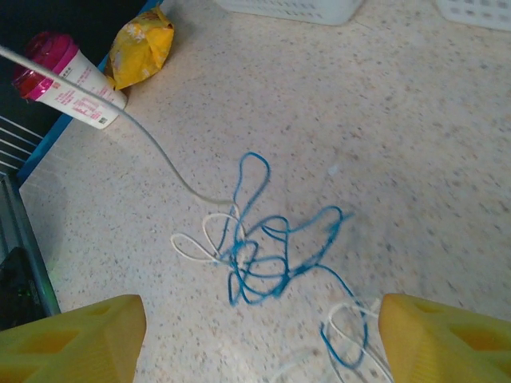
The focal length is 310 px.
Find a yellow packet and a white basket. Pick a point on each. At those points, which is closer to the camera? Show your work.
Yellow packet: at (140, 47), depth ≈ 40.5 cm
White basket: at (490, 13), depth ≈ 20.2 cm
Depths: 20.2 < 40.5
Answer: white basket
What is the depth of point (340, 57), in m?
0.28
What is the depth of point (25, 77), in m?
0.36
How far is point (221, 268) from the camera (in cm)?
25.8
